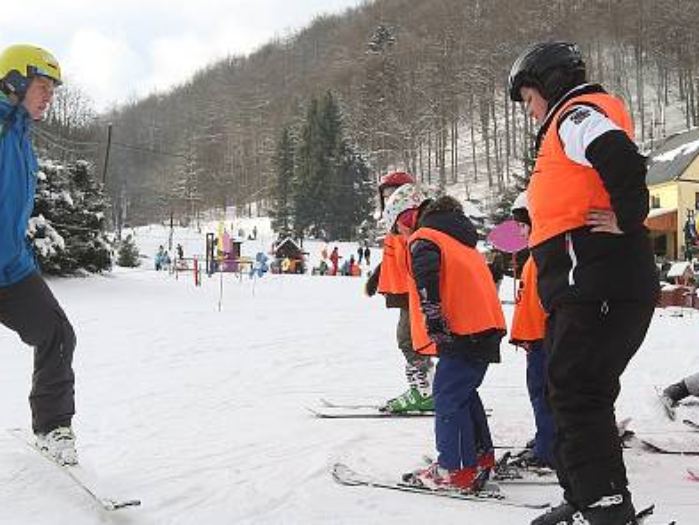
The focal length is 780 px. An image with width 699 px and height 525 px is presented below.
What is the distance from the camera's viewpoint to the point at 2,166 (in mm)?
3714

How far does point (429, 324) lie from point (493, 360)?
14.8 inches

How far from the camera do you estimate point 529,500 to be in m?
3.80

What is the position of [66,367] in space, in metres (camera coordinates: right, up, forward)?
(-1.44, -0.53, 3.97)

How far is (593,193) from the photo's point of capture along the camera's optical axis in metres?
2.88

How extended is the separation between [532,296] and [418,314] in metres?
0.80

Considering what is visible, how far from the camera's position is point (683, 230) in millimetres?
47587

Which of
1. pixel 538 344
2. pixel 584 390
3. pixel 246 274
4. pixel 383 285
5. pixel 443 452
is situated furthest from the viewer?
pixel 246 274

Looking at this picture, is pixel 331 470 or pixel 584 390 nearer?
pixel 584 390

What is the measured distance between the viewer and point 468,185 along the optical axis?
71.4 meters

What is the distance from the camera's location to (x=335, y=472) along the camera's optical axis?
4114 mm

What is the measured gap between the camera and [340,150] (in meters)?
68.3

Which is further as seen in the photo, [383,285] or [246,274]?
[246,274]

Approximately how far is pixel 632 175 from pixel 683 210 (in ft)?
164

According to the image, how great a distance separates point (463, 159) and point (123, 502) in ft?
254

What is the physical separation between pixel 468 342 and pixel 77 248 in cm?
1817

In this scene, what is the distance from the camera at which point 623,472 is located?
2791mm

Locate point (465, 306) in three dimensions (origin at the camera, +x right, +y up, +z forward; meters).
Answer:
(0.59, -0.23, 4.02)

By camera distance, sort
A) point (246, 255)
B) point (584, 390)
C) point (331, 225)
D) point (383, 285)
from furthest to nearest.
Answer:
point (331, 225)
point (246, 255)
point (383, 285)
point (584, 390)

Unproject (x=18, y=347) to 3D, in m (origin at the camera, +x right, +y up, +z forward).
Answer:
(-4.04, -1.05, 9.57)

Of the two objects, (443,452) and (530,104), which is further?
(443,452)

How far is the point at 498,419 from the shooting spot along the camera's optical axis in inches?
241

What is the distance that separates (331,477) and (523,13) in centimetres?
8141
